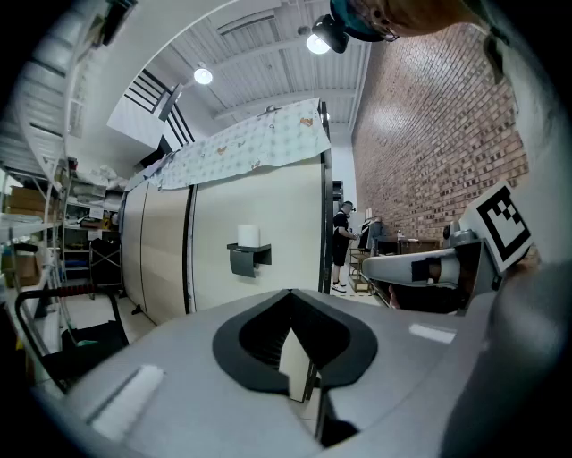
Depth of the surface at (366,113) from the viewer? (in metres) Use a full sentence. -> The photo places the surface at (366,113) at a depth of 3.03 meters.
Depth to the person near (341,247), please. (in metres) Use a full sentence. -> Seen from the camera, the person near (341,247) lies at a depth of 2.48 meters.
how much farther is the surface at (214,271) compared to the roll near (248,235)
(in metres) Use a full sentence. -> Along the depth axis, the surface at (214,271) lies beyond the roll near (248,235) by 0.19 meters.
